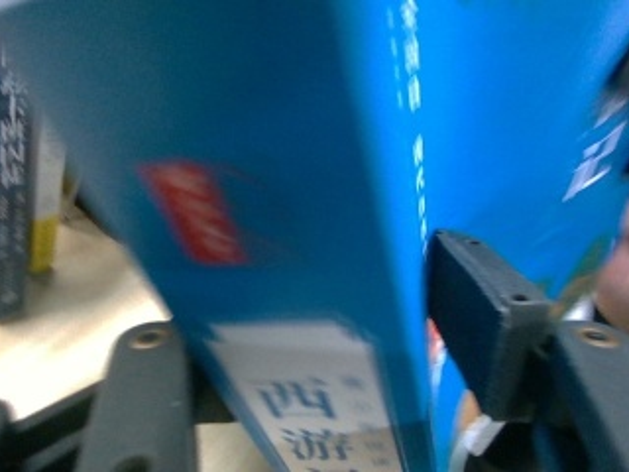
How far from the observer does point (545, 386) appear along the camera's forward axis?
72 millimetres

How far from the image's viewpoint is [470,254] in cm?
8.7

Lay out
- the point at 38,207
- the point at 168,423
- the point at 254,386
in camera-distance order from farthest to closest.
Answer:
the point at 38,207
the point at 254,386
the point at 168,423

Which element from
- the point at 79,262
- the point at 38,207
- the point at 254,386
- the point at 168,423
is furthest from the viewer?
the point at 79,262

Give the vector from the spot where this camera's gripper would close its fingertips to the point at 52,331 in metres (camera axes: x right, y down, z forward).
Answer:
(-0.146, 0.043, 0.107)

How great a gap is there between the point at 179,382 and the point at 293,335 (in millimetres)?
26

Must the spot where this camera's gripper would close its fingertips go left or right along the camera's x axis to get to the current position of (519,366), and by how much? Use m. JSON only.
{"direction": "right", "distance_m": 0.028}

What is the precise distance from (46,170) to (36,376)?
0.099 m

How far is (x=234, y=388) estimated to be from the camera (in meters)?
0.079

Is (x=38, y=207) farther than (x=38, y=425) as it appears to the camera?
Yes

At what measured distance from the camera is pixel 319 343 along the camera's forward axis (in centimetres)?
8.3

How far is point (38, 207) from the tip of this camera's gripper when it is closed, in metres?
0.175

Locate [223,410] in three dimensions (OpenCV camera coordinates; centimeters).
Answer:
(-1.8, 3.4, 8.2)

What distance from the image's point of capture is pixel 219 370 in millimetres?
76

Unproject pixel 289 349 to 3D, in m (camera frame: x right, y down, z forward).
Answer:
(-0.005, 0.022, 0.085)

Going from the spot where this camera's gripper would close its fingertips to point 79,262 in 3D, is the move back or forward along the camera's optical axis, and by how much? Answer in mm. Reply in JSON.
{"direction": "forward", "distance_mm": 147}

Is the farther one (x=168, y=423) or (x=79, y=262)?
(x=79, y=262)

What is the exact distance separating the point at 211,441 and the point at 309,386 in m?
0.153

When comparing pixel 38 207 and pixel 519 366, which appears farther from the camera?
pixel 38 207

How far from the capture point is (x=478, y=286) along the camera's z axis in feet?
0.252

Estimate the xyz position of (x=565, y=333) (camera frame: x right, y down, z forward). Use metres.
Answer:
(0.041, 0.016, 0.069)

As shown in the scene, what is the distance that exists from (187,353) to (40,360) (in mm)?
183

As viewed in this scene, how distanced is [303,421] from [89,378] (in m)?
0.161

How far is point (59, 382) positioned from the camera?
0.204 m

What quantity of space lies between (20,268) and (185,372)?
0.579ft

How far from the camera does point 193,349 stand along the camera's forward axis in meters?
0.074

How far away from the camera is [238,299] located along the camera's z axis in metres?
0.078
